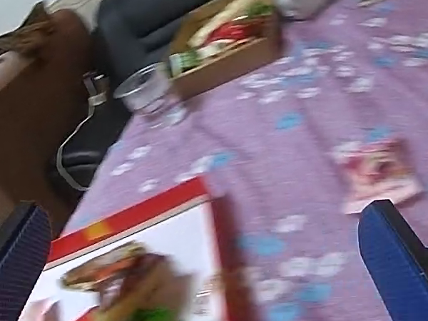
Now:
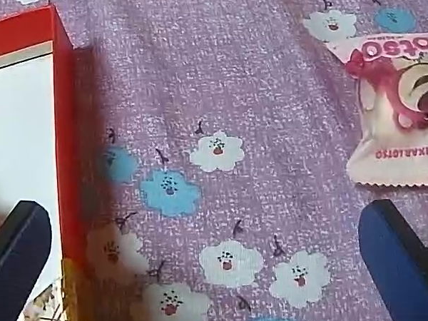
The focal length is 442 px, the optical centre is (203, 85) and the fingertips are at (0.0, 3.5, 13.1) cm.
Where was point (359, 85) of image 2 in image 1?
[350, 172]
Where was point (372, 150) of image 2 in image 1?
[356, 198]
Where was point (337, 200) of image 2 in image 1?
[347, 226]
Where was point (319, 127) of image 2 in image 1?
[336, 199]
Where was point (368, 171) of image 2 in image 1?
[357, 207]
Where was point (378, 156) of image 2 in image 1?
[360, 199]
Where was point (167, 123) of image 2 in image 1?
[266, 218]
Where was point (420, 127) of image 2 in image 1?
[379, 180]
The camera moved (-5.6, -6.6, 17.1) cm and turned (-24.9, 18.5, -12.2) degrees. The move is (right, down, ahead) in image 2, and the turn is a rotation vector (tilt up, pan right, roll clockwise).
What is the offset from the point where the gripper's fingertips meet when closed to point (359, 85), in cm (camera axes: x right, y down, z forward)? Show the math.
Same point in image 1: (350, 172)
Lens distortion: noticeable, but triangulation still works here
Corrected for the turn = (350, 172) rotated by (24.9, -18.5, 12.2) degrees = (201, -10)
Shift in x = 201 − 359 = -158 px
Pixels from centre = 201 − 203 = -2 px
Depth = (focal length × move right − pixels from centre × move ahead) / shift = (442 × (-5.6) − (-2) × 17.1) / (-158) = (-2475.2 − (-34.2)) / (-158) = -2441 / (-158) = 15.4 cm
Right of the camera ≈ 5.7 cm
Down from the camera ≈ 0.0 cm
From the fingertips = (right, down, depth) − fingertips = (5.7, 0.0, 15.4) − (0.0, 3.5, 13.1) = (5.7, -3.5, 2.3) cm
Between the fingers? no
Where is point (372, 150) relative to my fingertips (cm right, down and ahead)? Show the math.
Same point in image 1: (356, 198)
Lens distortion: noticeable, but triangulation still works here
Corrected for the turn = (356, 198) rotated by (24.9, -18.5, 12.2) degrees = (200, 15)
Shift in x = 200 − 372 = -172 px
Pixels from centre = 200 − 203 = -3 px
Depth = (focal length × move right − pixels from centre × move ahead) / shift = (442 × (-5.6) − (-3) × 17.1) / (-172) = (-2475.2 − (-51.3)) / (-172) = -2423.9 / (-172) = 14.1 cm
Right of the camera ≈ 5.7 cm
Down from the camera ≈ 2.2 cm
From the fingertips = (right, down, depth) − fingertips = (5.7, 2.2, 14.1) − (0.0, 3.5, 13.1) = (5.7, -1.3, 1.0) cm
Between the fingers? no
